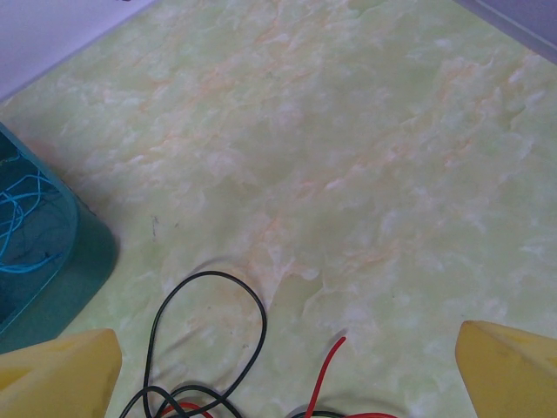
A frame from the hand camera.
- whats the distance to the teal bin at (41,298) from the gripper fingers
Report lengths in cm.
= 22.2
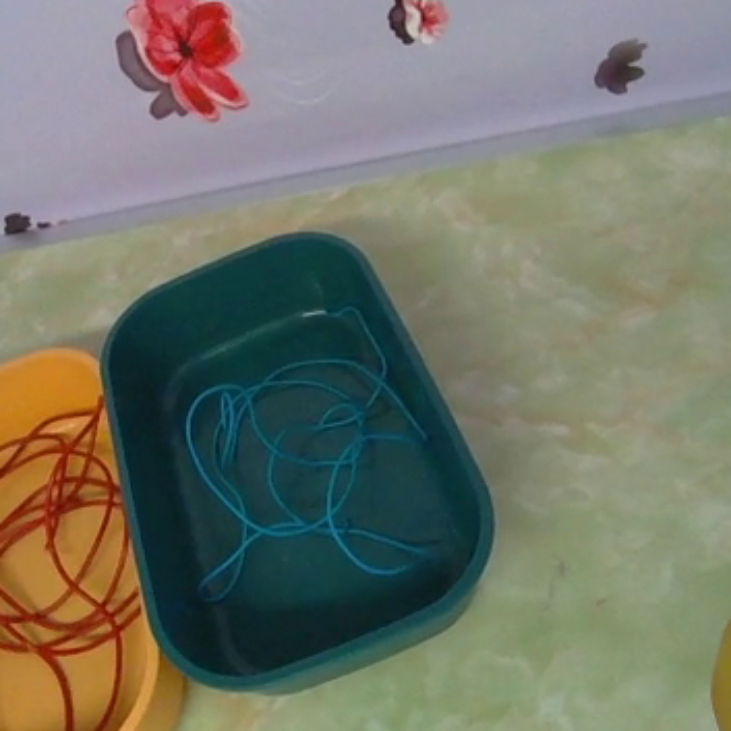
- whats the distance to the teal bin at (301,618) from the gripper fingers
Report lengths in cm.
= 33.2
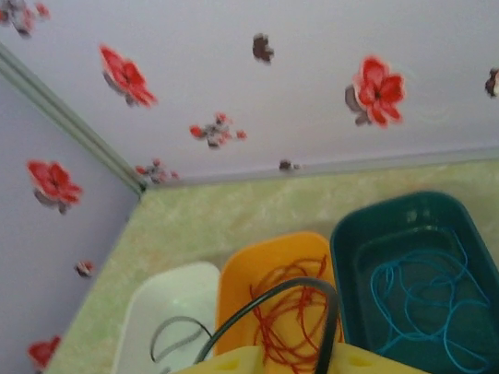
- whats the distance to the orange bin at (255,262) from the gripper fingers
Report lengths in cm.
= 42.9
